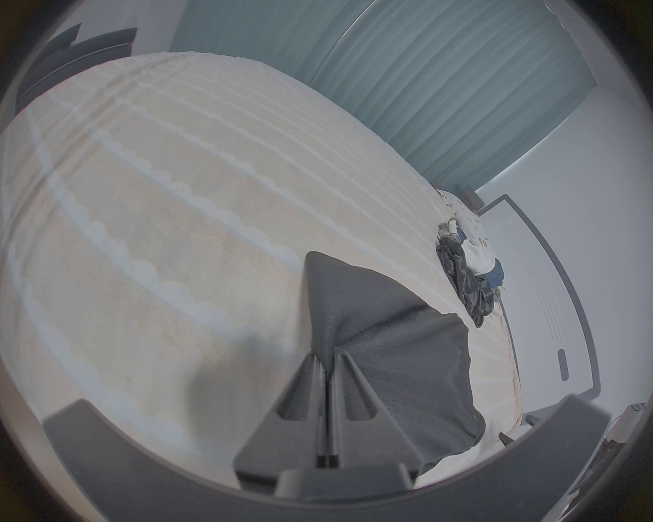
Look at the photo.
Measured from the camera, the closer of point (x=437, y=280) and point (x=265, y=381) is point (x=265, y=381).
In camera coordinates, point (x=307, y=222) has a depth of one hundred ninety-five millimetres.
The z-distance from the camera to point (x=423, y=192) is seven hundred thirty millimetres.
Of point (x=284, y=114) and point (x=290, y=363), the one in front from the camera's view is point (x=290, y=363).
